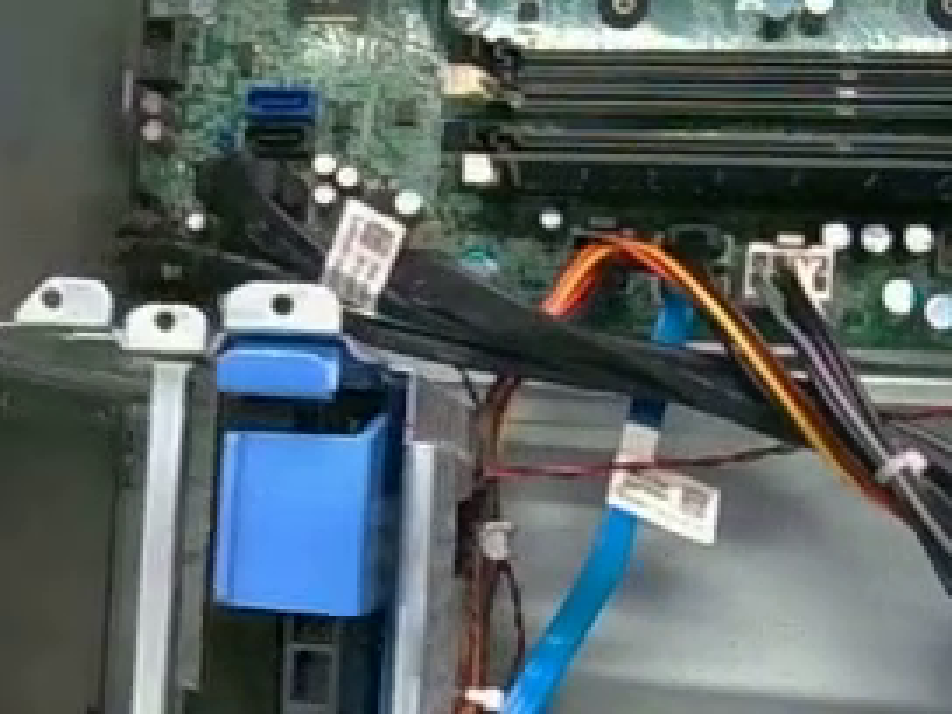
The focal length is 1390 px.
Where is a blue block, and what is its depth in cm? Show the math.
Position in the image: (299, 495)
Endpoints: (297, 612), (305, 434)
Apparent size = sqrt((305 - 297)^2 + (612 - 434)^2) = 178 px
True size ≈ 2.6 cm
Distance from the camera = focal length * true size / apparent size = 1390 * 2.6 / 178 = 20.3 cm
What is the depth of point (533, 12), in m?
0.339
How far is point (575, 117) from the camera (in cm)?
33.1
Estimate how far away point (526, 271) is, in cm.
33.9
